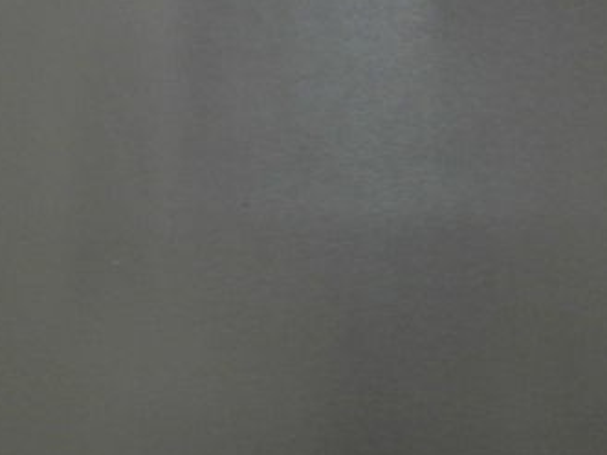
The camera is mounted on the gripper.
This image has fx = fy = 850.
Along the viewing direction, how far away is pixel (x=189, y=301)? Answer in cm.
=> In this image, the depth of pixel (x=189, y=301) is roughly 36.2 centimetres.
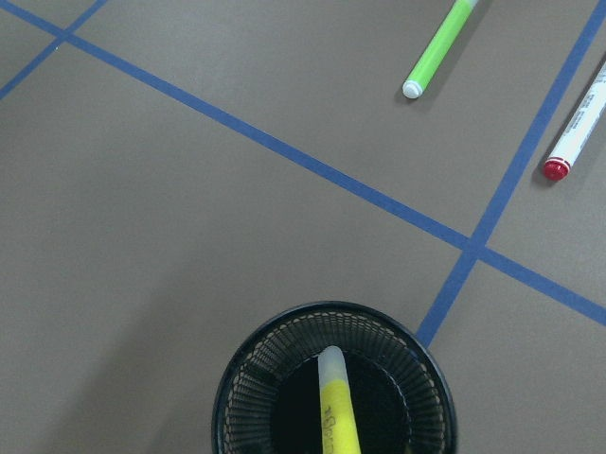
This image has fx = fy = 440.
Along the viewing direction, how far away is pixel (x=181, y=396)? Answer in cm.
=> In this image, the depth of pixel (x=181, y=396) is roughly 26.3 centimetres.
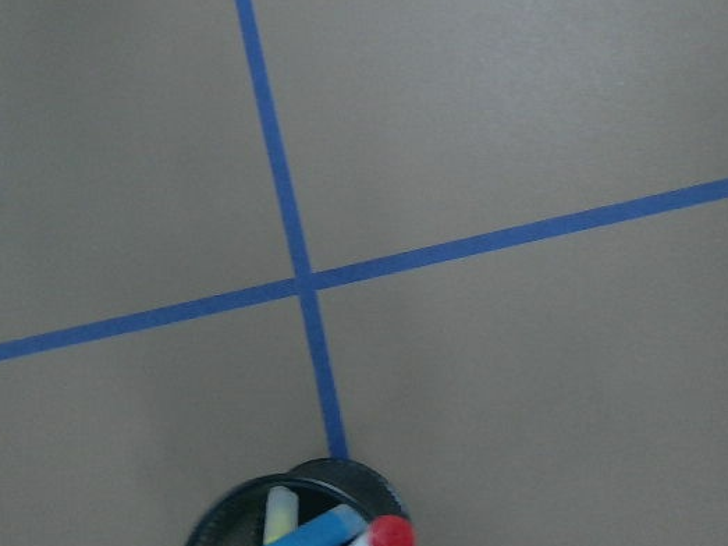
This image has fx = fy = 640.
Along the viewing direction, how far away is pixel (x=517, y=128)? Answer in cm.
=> In this image, the depth of pixel (x=517, y=128) is roughly 35.7 centimetres.
